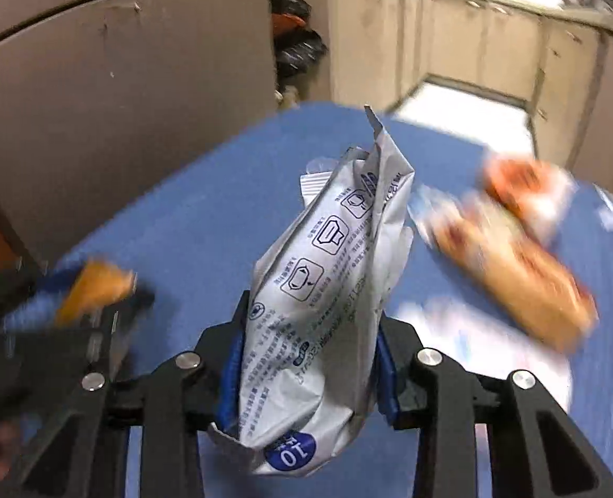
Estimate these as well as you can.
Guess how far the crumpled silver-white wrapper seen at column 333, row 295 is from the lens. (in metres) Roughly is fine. 0.10 m
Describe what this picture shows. A black gripper holds a crumpled whitish packet above a blue surface, with other blurry wrappers and items in the background.
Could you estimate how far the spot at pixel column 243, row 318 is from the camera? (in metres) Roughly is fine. 0.10 m
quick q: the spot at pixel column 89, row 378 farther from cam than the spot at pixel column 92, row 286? no
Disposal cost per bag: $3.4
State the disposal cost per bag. The disposal cost is $3.4 per bag.
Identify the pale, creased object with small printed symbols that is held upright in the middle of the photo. It is a crumpled wrapper or packet.
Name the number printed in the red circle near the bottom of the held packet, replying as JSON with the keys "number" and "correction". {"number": 10, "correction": "The circle is blue, not red."}
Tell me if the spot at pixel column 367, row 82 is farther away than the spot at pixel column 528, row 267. yes
